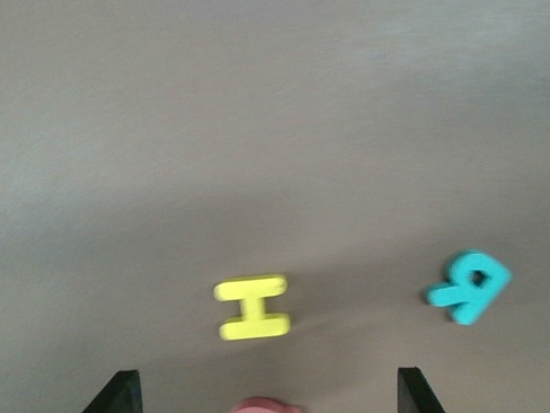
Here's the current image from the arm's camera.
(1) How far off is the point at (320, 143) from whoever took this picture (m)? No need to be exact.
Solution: approximately 0.20 meters
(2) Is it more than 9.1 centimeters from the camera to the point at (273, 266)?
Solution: yes
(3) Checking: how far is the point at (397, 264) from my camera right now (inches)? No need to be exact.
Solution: approximately 8 inches
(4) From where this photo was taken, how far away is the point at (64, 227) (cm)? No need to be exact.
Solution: approximately 21 centimeters
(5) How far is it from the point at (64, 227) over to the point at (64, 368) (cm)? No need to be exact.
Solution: approximately 7 centimeters
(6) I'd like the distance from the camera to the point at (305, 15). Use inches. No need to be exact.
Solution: approximately 8 inches
